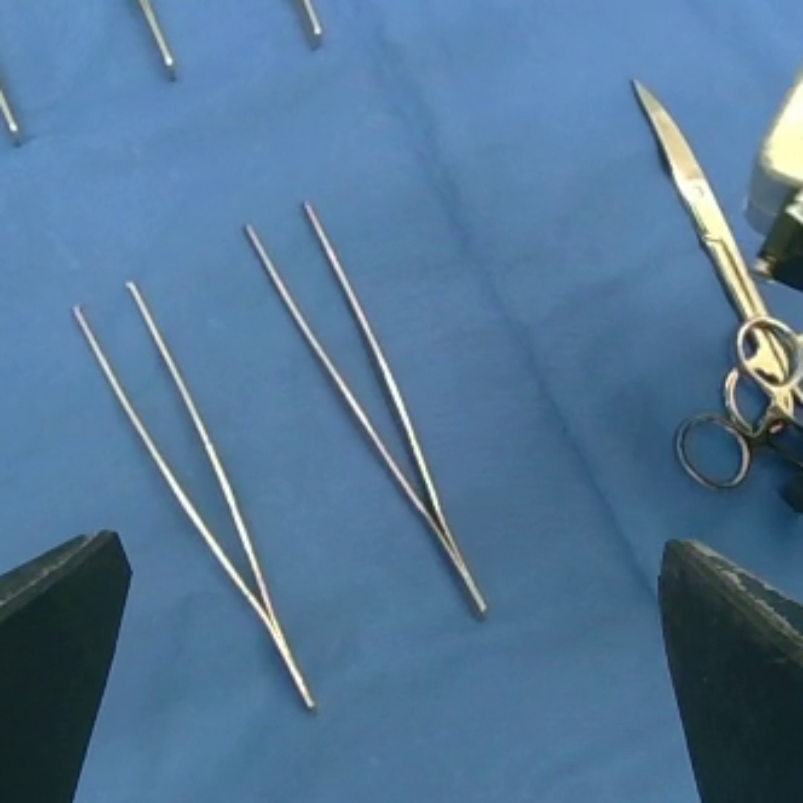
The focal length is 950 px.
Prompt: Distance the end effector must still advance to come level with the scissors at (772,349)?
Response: approximately 15.6 centimeters

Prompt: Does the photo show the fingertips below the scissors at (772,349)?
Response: yes

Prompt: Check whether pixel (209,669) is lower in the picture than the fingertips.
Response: yes

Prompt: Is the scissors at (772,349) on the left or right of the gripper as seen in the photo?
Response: right

